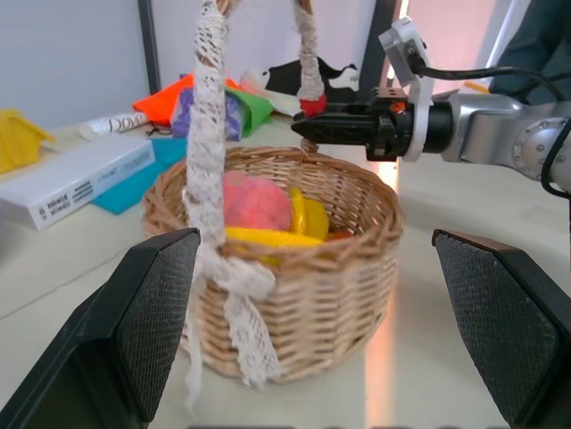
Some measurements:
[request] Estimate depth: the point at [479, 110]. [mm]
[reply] ~292 millimeters
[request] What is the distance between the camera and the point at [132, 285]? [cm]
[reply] ~6.6 centimeters
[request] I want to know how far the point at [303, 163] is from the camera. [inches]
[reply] ~13.6 inches
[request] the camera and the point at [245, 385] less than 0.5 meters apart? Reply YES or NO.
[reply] YES
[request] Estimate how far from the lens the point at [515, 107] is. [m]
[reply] ~0.285 meters
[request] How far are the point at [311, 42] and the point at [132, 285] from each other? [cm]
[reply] ~25.3 centimeters
